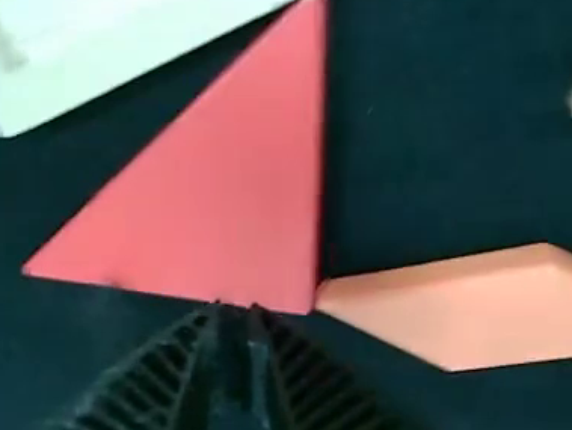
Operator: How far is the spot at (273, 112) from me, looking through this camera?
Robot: 13.2 centimeters
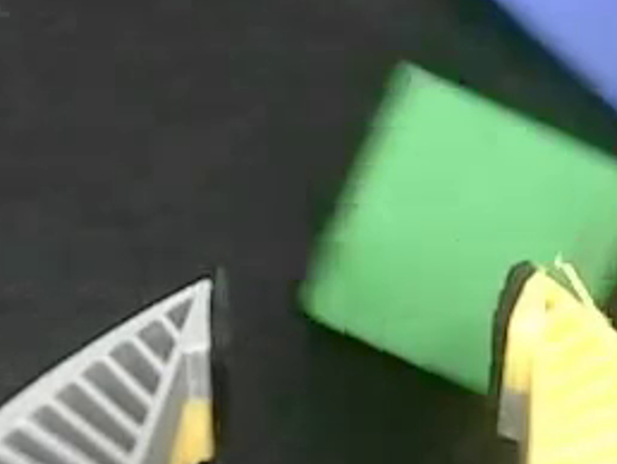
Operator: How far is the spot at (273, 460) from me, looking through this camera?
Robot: 16.4 centimeters
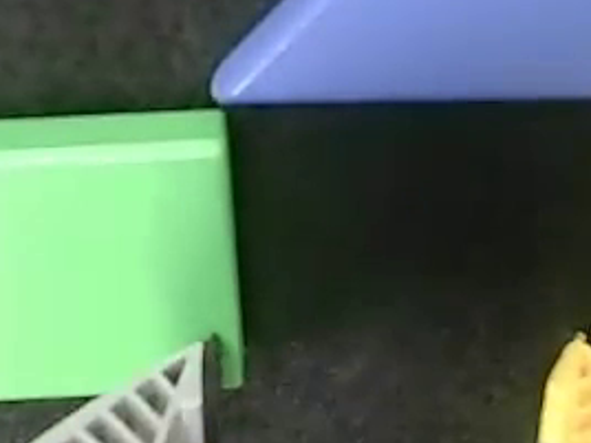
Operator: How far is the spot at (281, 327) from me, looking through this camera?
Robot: 12.6 centimeters
